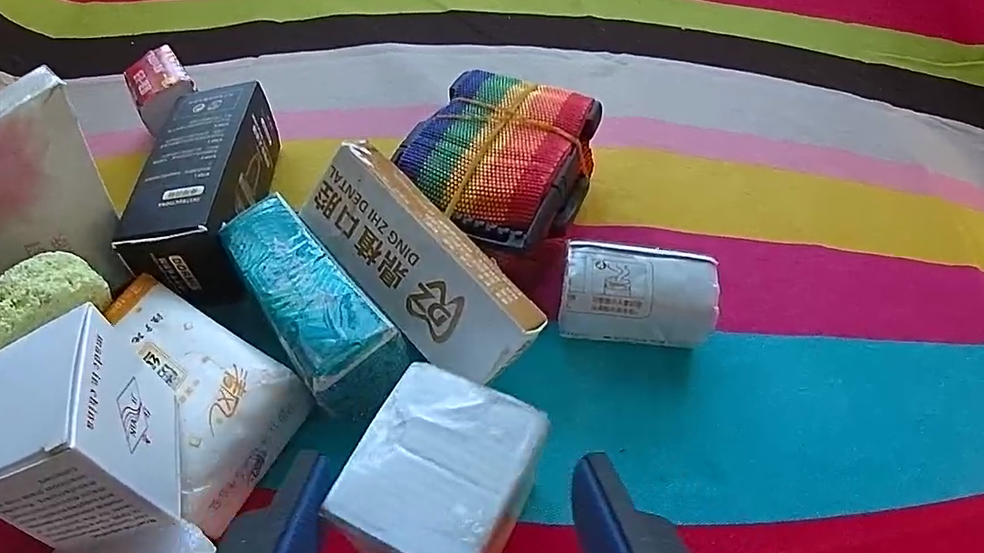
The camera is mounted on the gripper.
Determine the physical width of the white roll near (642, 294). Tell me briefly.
Something like 28mm.

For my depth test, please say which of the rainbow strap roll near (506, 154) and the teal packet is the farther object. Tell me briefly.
That would be the rainbow strap roll.

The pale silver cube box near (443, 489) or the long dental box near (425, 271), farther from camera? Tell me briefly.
The long dental box is farther.

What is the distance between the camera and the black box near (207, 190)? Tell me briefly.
I'd estimate 167mm.

